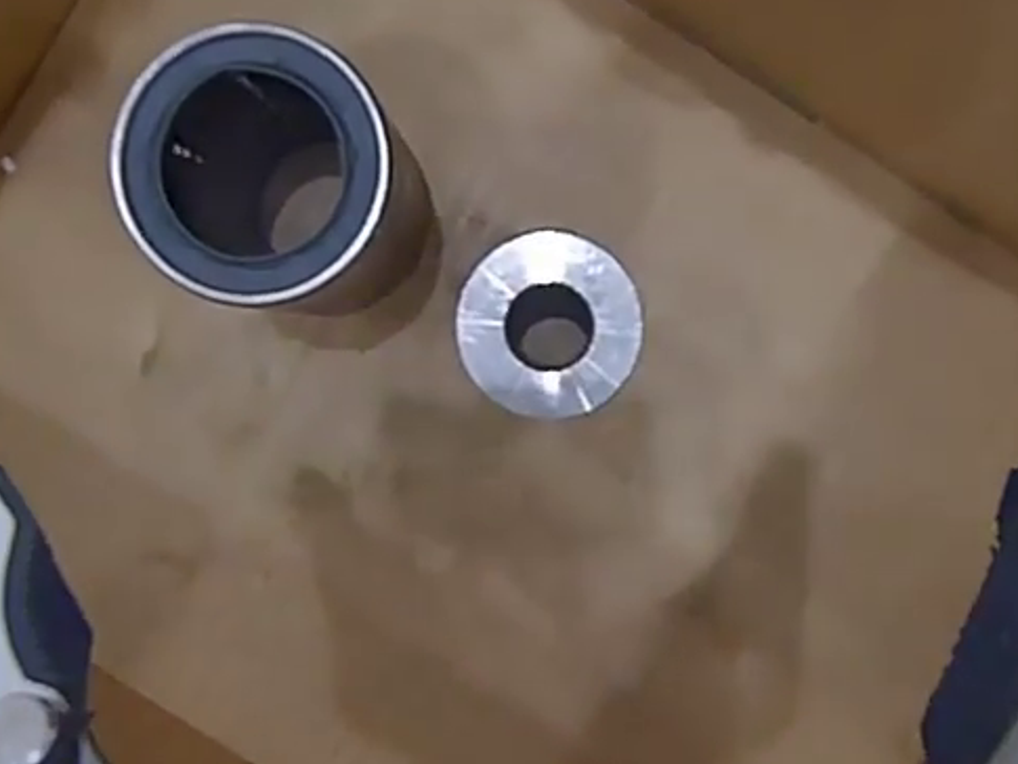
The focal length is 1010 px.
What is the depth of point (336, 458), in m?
0.251
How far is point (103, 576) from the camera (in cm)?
25.2
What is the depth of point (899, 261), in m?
0.247
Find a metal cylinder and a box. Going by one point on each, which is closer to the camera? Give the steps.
Metal cylinder: pixel (261, 177), depth ≈ 22.9 cm
Box: pixel (970, 47), depth ≈ 17.2 cm
Compare the depths: 17.2 < 22.9
Closer to the camera: box
